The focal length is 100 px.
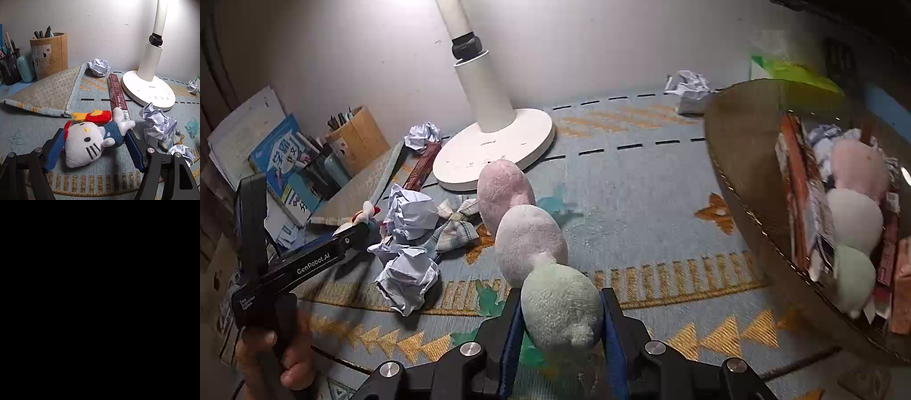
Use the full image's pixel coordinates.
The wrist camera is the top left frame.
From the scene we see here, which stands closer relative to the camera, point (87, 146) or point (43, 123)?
point (87, 146)

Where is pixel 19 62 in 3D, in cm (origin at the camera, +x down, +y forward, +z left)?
(-10.0, 18.6, 20.5)

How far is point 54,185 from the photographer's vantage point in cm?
8.2

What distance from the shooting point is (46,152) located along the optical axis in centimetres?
6.5

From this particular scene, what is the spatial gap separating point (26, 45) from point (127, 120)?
34.2cm

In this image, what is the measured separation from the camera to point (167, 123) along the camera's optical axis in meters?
0.12

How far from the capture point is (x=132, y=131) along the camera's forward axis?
0.342ft

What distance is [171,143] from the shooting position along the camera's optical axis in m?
0.12

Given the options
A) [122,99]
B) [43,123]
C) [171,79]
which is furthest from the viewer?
[171,79]

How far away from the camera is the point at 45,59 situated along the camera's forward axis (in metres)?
0.19

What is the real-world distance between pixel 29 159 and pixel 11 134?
0.394 ft

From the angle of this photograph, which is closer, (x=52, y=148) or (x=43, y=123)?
(x=52, y=148)

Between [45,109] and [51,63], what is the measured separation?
0.345 feet

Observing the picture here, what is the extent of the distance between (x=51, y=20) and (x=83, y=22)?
90 mm

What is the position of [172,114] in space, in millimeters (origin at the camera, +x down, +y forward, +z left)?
(32, 195, -174)

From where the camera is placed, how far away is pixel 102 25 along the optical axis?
8.67 inches

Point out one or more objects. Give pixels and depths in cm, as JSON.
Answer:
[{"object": "dark red box", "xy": [117, 95], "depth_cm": 19.2}, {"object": "white cat plush", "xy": [83, 143], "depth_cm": 9.8}, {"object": "patterned mat", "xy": [32, 130], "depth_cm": 13.6}]

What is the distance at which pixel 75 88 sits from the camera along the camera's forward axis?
20.9cm
